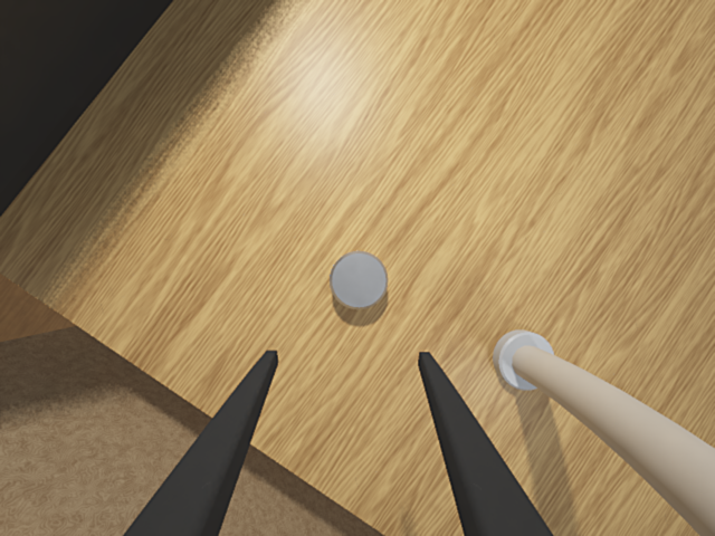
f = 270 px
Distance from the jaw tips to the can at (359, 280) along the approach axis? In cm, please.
21.6cm
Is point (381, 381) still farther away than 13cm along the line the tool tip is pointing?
yes
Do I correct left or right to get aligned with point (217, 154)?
left
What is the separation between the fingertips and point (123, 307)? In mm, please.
415mm
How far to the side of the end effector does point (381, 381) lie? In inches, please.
right: 1.7in
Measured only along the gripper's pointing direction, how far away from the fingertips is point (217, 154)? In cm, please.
31.6cm
